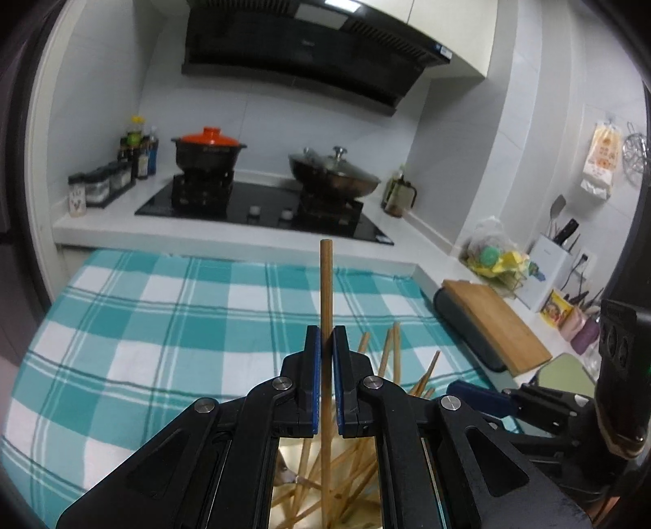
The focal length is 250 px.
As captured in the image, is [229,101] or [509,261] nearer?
[509,261]

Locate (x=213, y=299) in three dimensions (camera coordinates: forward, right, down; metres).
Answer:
(0.428, -0.201, 0.054)

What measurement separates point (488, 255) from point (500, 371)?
44.7 centimetres

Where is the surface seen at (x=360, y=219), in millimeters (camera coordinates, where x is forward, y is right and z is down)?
(866, 131, -176)

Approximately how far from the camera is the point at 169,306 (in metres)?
0.377

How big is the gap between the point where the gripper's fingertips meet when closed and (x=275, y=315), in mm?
324

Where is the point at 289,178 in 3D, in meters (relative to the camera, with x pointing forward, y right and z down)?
(1.032, -0.149, -0.396)

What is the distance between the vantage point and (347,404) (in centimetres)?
7.1

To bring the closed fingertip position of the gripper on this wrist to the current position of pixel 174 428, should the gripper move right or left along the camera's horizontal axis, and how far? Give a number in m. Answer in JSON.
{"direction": "left", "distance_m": 0.043}

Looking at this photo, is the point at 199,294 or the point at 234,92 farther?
the point at 234,92

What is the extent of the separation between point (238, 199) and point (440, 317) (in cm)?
67.8

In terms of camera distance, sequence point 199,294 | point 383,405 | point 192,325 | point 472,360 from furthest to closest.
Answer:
point 472,360 → point 199,294 → point 192,325 → point 383,405

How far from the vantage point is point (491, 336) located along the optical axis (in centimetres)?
42.0

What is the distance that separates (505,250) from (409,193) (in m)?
0.505

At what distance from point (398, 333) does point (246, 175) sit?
2.811 feet

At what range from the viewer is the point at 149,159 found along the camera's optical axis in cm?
73.6

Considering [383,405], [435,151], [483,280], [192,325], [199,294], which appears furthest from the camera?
[435,151]

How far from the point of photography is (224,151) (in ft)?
2.062

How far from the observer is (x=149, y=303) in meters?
0.365

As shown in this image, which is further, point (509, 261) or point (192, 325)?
point (509, 261)

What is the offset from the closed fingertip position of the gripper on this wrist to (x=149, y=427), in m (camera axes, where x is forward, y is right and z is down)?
(0.072, -0.208, 0.154)

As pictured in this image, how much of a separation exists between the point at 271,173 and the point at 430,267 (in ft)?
2.435

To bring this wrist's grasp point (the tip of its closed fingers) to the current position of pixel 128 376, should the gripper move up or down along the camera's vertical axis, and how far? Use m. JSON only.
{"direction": "down", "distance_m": 0.111}

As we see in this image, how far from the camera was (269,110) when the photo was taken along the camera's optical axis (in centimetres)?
84.8

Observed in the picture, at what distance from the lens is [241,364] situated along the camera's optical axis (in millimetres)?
334

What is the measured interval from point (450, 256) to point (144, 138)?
122.6cm

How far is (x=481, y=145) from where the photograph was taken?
2.204ft
